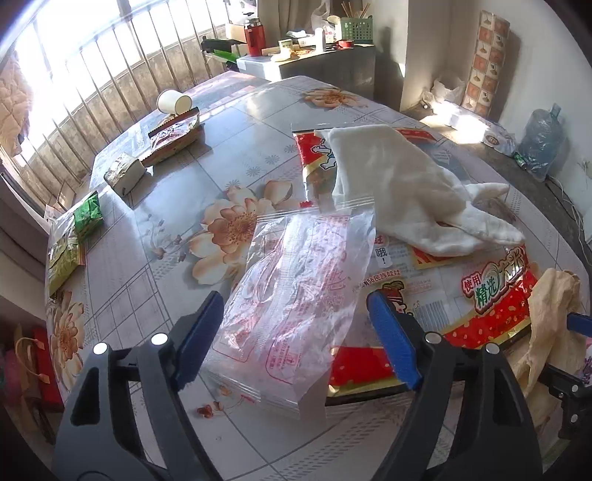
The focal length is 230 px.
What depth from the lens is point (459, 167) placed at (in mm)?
191

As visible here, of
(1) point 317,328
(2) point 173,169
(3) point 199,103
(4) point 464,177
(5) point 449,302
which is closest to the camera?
(1) point 317,328

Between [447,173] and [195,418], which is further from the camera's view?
[447,173]

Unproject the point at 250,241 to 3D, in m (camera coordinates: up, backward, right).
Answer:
(-0.005, -0.178, -0.037)

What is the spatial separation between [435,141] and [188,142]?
0.312m

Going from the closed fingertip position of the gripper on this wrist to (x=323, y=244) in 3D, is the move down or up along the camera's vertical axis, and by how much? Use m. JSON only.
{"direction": "up", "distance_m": 0.030}

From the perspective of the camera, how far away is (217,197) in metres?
0.210

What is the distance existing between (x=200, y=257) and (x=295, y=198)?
9.5cm

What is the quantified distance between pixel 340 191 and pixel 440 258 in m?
0.092

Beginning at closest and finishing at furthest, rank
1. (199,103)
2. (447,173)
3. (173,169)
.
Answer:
(447,173) < (173,169) < (199,103)

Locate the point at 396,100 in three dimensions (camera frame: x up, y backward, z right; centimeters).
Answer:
(76.0, -102.7, 55.8)

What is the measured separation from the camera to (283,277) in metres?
0.124

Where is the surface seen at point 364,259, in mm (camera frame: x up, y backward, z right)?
(-13, -120, 36)

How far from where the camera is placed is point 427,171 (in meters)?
0.148

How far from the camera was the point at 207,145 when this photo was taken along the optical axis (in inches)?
10.38

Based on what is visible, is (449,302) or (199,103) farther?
(199,103)

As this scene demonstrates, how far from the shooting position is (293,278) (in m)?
0.121

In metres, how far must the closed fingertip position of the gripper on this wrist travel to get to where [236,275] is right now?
0.056

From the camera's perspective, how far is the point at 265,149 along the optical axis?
238 millimetres

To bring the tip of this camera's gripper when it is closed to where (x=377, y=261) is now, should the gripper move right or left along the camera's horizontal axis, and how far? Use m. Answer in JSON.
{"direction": "right", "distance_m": 0.057}

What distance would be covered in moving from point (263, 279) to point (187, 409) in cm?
11.6

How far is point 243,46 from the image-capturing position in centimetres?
102.5

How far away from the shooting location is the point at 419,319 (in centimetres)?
12.8

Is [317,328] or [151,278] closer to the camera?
[317,328]

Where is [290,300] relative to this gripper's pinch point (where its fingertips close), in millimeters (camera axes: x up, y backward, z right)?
(1, 18, -3)

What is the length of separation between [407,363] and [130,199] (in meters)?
0.324

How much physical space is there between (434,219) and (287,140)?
17.6cm
